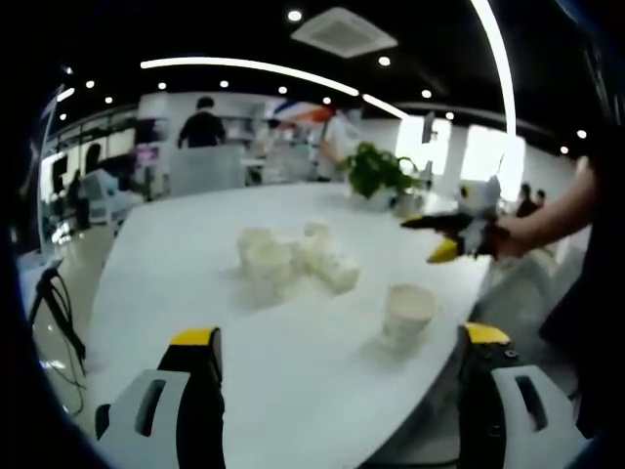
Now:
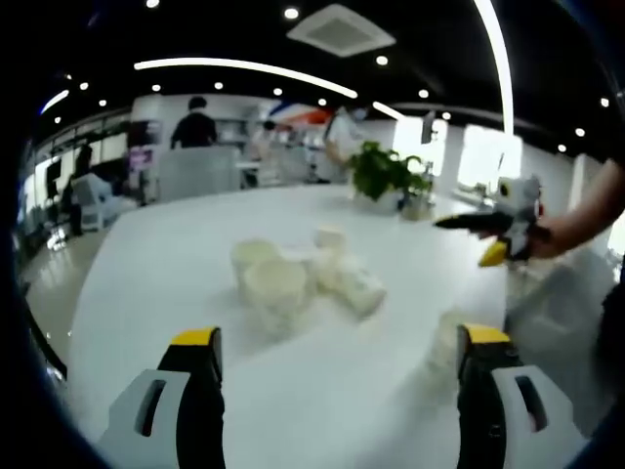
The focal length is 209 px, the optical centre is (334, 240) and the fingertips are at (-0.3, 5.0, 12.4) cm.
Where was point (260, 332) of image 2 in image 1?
[257, 300]
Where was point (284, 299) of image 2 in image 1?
[275, 270]
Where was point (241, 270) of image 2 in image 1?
[245, 248]
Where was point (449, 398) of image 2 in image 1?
[401, 357]
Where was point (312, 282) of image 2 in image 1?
[300, 264]
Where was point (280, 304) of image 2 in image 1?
[274, 275]
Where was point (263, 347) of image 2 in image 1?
[258, 309]
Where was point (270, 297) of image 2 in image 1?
[265, 268]
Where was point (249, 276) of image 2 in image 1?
[251, 253]
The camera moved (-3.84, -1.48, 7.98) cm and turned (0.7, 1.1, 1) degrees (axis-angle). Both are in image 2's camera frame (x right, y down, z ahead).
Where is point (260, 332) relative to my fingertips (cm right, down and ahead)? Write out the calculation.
Match in image 1: (257, 300)
Lens distortion: too large to triangulate
Depth by eye ≈ 24.5 cm
Right of the camera ≈ -9.9 cm
Down from the camera ≈ 12.2 cm
Offset = (right, down, depth) - fingertips = (-9.9, 12.2, 24.5) - (-0.3, 5.0, 12.4) = (-9.6, 7.2, 12.1) cm
Would the fingertips close on that exact spot? no
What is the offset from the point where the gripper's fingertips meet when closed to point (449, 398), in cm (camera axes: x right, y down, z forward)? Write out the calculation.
Match in image 1: (401, 357)
Lens distortion: too large to triangulate
Depth by eye ≈ 16.3 cm
Right of the camera ≈ 13.5 cm
Down from the camera ≈ 18.5 cm
Offset = (right, down, depth) - fingertips = (13.5, 18.5, 16.3) - (-0.3, 5.0, 12.4) = (13.8, 13.5, 3.9) cm
Would the fingertips close on that exact spot? no
